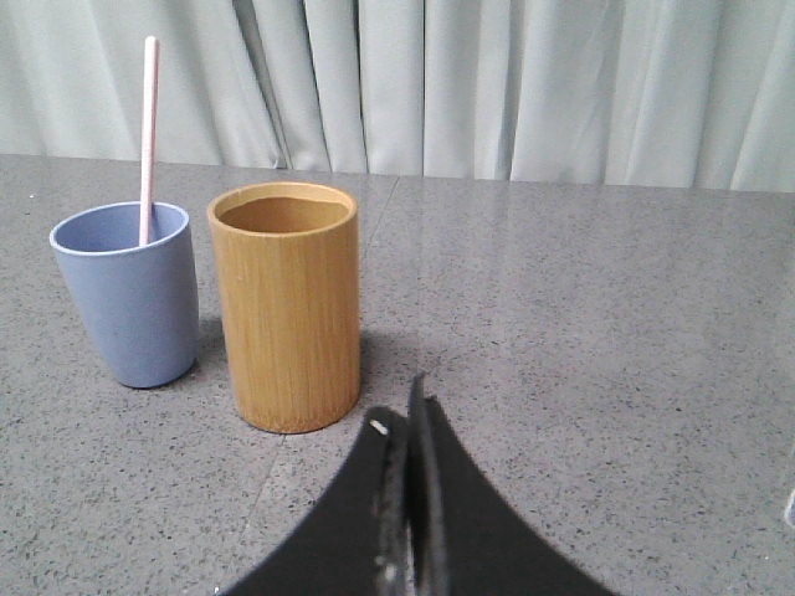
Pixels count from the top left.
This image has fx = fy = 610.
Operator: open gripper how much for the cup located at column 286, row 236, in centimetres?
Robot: 7.7 cm
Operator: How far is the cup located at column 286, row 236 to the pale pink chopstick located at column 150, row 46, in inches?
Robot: 5.6 in
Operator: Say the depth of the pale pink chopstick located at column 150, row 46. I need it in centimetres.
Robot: 34.6 cm
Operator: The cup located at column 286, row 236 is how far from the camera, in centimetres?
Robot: 31.0 cm
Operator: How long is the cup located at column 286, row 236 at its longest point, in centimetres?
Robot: 15.0 cm
